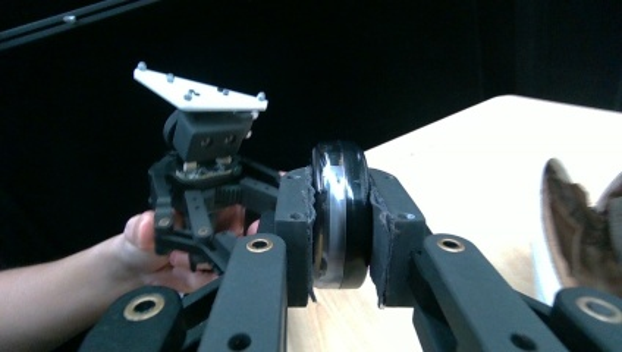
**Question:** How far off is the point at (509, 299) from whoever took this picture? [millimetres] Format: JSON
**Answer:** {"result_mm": 54}

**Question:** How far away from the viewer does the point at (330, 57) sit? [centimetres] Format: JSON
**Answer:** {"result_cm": 107}

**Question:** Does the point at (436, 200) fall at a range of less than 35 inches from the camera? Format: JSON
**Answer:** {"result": true}

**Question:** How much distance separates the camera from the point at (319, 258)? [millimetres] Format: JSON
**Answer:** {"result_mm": 91}

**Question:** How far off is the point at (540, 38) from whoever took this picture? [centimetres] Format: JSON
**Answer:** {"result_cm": 123}

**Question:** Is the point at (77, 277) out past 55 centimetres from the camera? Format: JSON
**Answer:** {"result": false}

